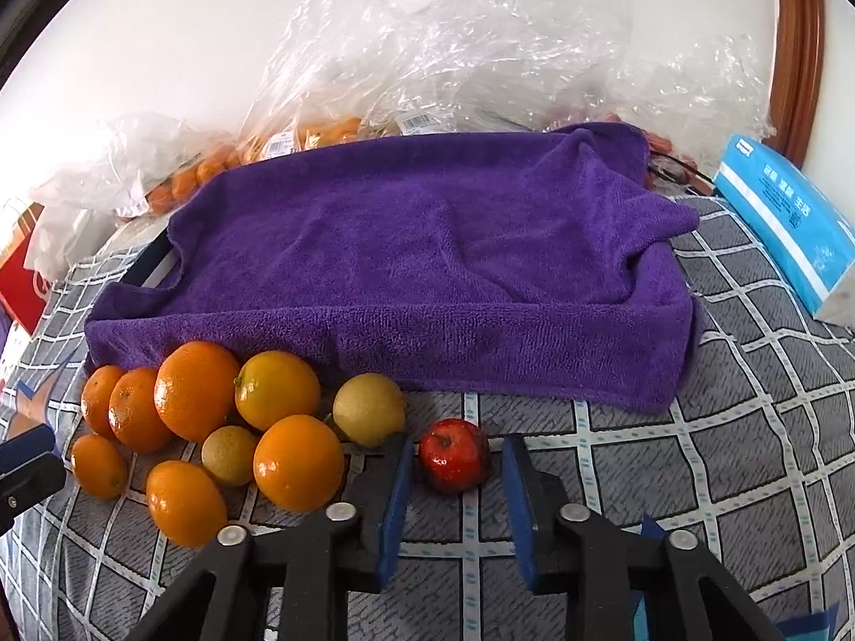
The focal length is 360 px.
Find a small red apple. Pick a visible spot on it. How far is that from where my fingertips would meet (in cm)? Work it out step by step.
Where the fingertips would meet: pixel (461, 452), depth ≈ 12.9 cm
Small red apple: pixel (454, 454), depth ≈ 10.9 cm
Ahead = object depth - fingertip depth = 10.9 - 12.9 = -2.0 cm
Right of the fingertips ≈ -0.2 cm
Down from the fingertips ≈ -0.5 cm
Distance = √(ahead² + right² + down²) = √((-2.0)² + (-0.2)² + (-0.5)²) = 2.1 cm
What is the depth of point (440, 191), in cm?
24.1
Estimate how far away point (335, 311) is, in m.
0.125
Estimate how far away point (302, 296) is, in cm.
18.0
